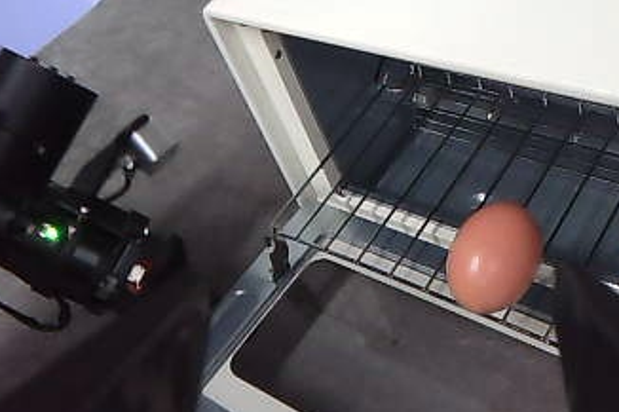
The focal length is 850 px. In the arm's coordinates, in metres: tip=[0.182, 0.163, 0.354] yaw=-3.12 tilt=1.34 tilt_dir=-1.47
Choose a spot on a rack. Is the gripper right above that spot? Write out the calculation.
Rack: at (555, 185)
Going straight down, the gripper lands: below the image
Offset right in the image ≈ 0.024 m
Offset up in the image ≈ 0.325 m
Image right, in the arm's axes = (cos(yaw), sin(yaw)) = (cos(-3.12), sin(-3.12)) = (-1.000, -0.022)
Image up, in the arm's axes = (-sin(yaw), cos(yaw)) = (0.022, -1.000)
Move = offset right × image right + offset up × image up = 0.024 × (-1.000, -0.022) + 0.325 × (0.022, -1.000) = (-0.017, -0.326) m
New position = tip + move = (0.182, 0.163) + (-0.017, -0.326) = (0.165, -0.163) m
Length of the move = √((-0.017)² + (-0.326)²) = 0.326 m
Lined up (within 0.02 m)? 0.326 ≥ 0.02, so no
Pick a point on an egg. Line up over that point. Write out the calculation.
Egg: at (496, 257)
Going straight down, the gripper lands: below the image
Offset right in the image ≈ -0.013 m
Offset up in the image ≈ 0.225 m
Image right, in the arm's axes = (cos(yaw), sin(yaw)) = (cos(-3.12), sin(-3.12)) = (-1.000, -0.022)
Image up, in the arm's axes = (-sin(yaw), cos(yaw)) = (0.022, -1.000)
Move = offset right × image right + offset up × image up = -0.013 × (-1.000, -0.022) + 0.225 × (0.022, -1.000) = (0.018, -0.225) m
New position = tip + move = (0.182, 0.163) + (0.018, -0.225) = (0.200, -0.062) m
Length of the move = √(0.018² + (-0.225)²) = 0.226 m
Lined up already (within 0.02 m)? 0.226 ≥ 0.02, so no
